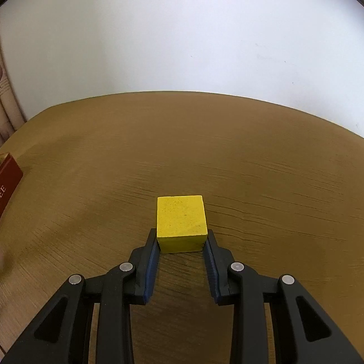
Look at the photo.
What's the depth to pixel (248, 230)?
a: 23.3 centimeters b: 36.0 centimeters c: 15.1 centimeters
=> c: 15.1 centimeters
Given the worktop at (266, 168) and the yellow block at (182, 224), return the one farther from the camera.
a: the yellow block b: the worktop
=> b: the worktop
Along the viewing direction, how far away is pixel (253, 76)?
a: 30.4 centimeters b: 19.7 centimeters
=> a: 30.4 centimeters
Q: distance between the yellow block at (182, 224) and the worktop at (266, 168)?
a: 15.4 centimeters b: 30.4 centimeters c: 60.1 centimeters d: 7.8 centimeters
=> a: 15.4 centimeters
Figure out the depth difference between pixel (123, 80) and the closer pixel (314, 170)
a: 20.2 centimeters b: 11.4 centimeters
=> a: 20.2 centimeters
When you look at this picture and think about how far things are from the camera, which would you say is nearer, pixel (159, 236) or pixel (252, 218)?
a: pixel (159, 236) b: pixel (252, 218)
=> a: pixel (159, 236)
Estimate depth: pixel (62, 102).
a: 51.2 centimeters b: 72.2 centimeters c: 36.3 centimeters
=> a: 51.2 centimeters
How far is pixel (253, 76) from pixel (123, 80)?
a: 72.6 centimeters b: 15.6 centimeters c: 156.6 centimeters d: 33.7 centimeters
=> d: 33.7 centimeters
